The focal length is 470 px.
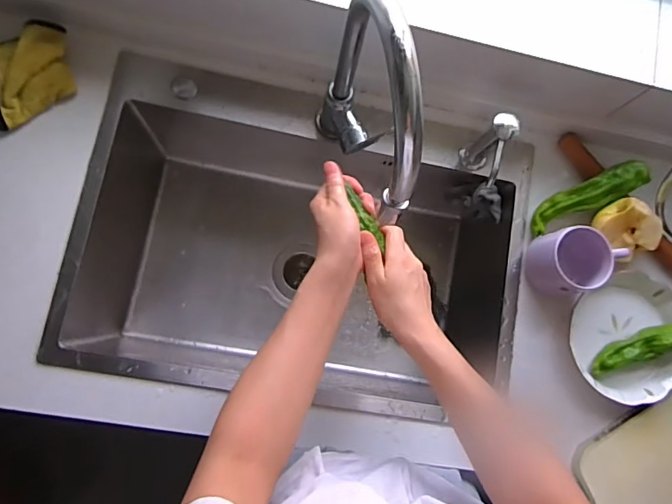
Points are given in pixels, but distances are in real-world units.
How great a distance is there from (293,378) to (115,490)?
1215mm

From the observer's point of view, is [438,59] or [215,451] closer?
[215,451]

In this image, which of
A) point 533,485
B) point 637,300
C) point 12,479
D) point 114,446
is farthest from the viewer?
point 114,446

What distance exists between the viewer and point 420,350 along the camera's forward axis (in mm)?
481

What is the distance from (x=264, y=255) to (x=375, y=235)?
0.367m

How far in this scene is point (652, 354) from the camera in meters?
0.673

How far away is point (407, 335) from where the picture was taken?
0.486 metres

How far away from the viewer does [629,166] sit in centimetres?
68.6

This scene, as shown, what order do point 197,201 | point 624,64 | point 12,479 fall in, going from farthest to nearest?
1. point 12,479
2. point 197,201
3. point 624,64

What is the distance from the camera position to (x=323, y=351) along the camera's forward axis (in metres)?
0.483

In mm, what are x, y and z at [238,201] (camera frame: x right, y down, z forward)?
(-177, -93, 862)

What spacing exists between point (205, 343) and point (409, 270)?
18.42 inches

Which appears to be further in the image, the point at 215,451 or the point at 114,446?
the point at 114,446

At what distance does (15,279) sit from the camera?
627 millimetres

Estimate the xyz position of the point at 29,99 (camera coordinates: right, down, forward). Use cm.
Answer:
(-40.8, -20.3, 63.6)

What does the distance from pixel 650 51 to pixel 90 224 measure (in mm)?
795

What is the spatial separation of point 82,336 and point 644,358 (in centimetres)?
81.6

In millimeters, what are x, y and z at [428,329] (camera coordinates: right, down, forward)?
(98, 83, 493)

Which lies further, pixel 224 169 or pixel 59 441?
pixel 59 441

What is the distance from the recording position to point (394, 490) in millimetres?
479

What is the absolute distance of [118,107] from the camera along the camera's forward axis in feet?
2.179

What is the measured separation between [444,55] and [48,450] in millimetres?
1367

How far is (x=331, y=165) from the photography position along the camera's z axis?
1.756 feet
